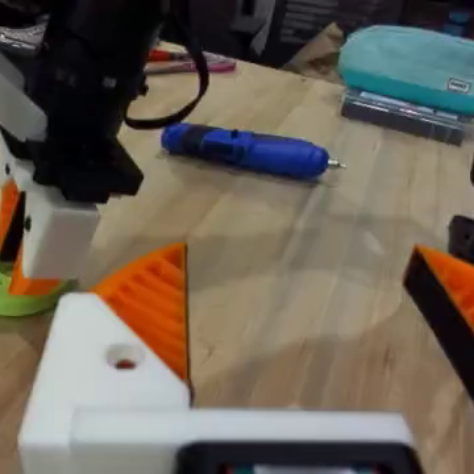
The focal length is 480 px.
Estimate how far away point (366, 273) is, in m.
0.463
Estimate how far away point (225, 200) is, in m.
0.539
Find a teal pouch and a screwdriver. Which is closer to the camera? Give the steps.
Teal pouch: at (429, 67), depth ~ 72.2 cm
Screwdriver: at (265, 153), depth ~ 56.8 cm
Comparison: 56.8 < 72.2
Closer to the camera: screwdriver
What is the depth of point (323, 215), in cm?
53.7
